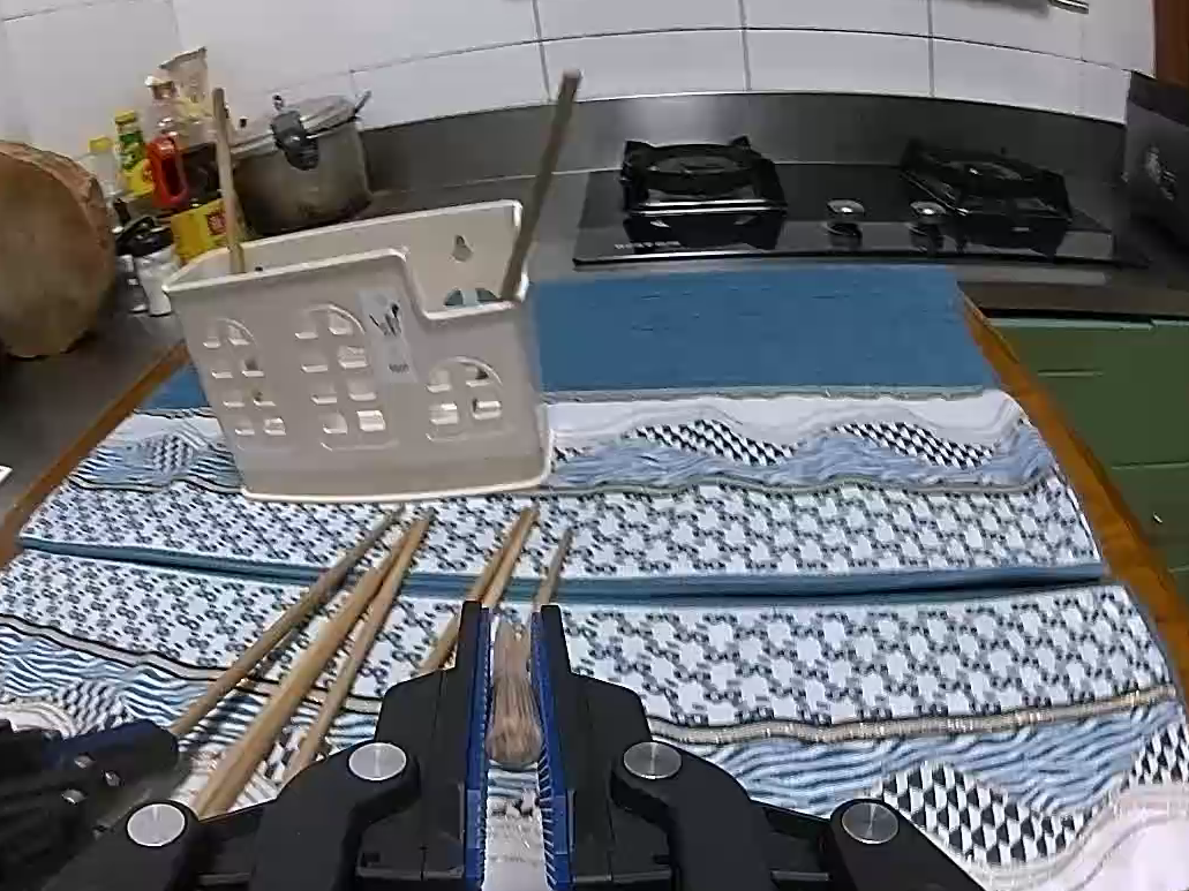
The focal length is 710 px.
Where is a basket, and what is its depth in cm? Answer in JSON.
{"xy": [359, 374], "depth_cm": 35.7}
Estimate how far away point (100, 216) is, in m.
0.734
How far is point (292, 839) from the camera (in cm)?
6.1
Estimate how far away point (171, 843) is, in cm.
5.8
